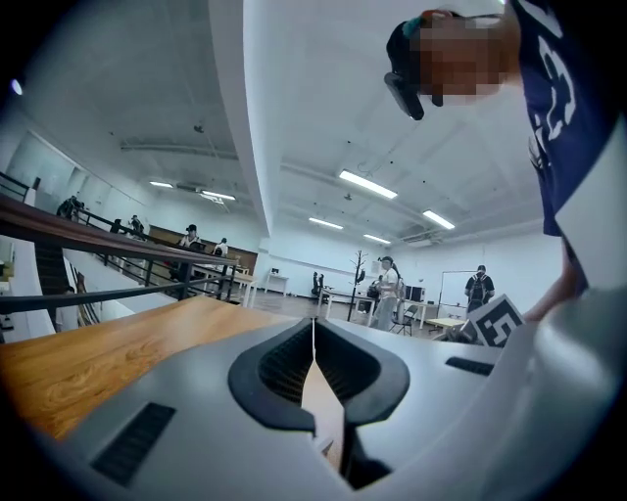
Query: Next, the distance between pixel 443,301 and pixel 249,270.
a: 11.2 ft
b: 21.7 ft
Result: b
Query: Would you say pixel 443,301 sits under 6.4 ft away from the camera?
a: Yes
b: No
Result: b
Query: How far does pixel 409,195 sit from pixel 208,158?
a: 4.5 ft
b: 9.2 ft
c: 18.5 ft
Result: c
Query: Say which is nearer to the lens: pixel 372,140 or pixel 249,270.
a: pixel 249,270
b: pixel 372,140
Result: b
